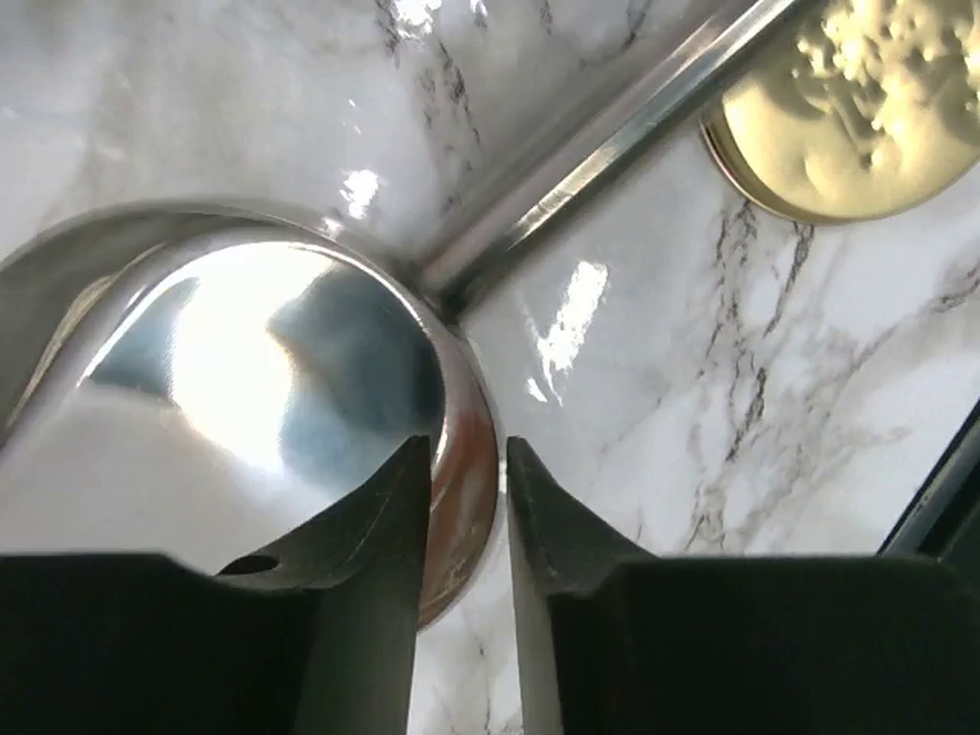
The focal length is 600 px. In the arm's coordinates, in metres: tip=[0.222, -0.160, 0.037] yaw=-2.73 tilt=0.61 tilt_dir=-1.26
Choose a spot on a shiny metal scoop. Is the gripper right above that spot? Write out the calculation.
Shiny metal scoop: at (262, 369)
Spot straight below the gripper: (466, 422)
Offset right in the image ~ -0.055 m
Offset up in the image ~ 0.017 m
Image right, in the arm's axes = (cos(yaw), sin(yaw)) = (cos(-2.73), sin(-2.73)) = (-0.916, -0.400)
Image up, in the arm's axes = (-sin(yaw), cos(yaw)) = (0.400, -0.916)
Move = offset right * image right + offset up * image up = -0.055 * (-0.916, -0.400) + 0.017 * (0.400, -0.916) = (0.057, 0.006) m
New position = tip + move = (0.222, -0.160) + (0.057, 0.006) = (0.279, -0.154) m
Distance to move = sqrt(0.057**2 + 0.006**2) = 0.057 m
Lined up (within 0.02 m)? 0.057 >= 0.02, so no
